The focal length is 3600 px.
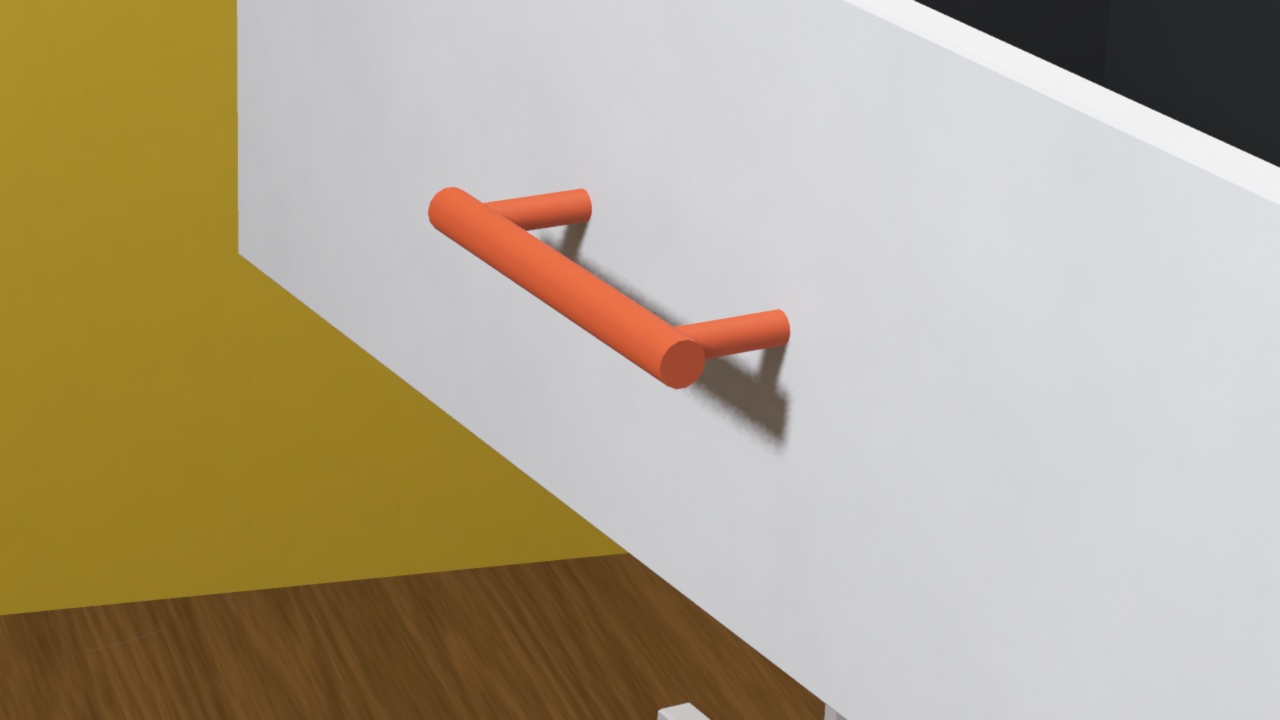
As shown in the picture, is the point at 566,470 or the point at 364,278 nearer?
the point at 566,470

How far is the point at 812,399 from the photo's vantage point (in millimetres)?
758

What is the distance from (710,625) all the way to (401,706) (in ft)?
0.520

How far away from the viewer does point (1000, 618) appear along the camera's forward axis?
2.324ft

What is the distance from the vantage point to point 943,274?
27.85 inches

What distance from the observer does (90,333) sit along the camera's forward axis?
1.543 meters

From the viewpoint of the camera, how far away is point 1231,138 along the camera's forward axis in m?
1.096

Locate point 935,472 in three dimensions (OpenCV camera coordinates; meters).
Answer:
(0.059, 0.023, 0.721)

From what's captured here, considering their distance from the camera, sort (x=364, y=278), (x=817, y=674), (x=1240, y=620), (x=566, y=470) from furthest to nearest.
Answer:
(x=364, y=278)
(x=566, y=470)
(x=817, y=674)
(x=1240, y=620)

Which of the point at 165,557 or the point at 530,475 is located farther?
the point at 165,557

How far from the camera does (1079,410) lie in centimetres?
67.4

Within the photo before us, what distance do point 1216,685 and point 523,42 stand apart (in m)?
0.274

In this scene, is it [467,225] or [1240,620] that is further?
[467,225]

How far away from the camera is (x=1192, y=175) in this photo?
2.077 feet

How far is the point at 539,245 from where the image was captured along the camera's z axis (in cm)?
79.2

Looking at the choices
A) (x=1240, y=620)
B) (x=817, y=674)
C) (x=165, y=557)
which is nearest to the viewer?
(x=1240, y=620)

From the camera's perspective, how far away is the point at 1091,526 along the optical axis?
676mm

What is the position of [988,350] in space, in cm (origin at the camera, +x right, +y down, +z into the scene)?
(6.8, -0.2, 69.8)

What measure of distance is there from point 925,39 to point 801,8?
4.5cm

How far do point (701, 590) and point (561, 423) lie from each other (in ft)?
0.227

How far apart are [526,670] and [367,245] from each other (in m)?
0.623

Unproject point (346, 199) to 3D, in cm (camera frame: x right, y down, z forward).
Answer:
(-7.8, -4.3, 95.2)

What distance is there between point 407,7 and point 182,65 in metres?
0.626
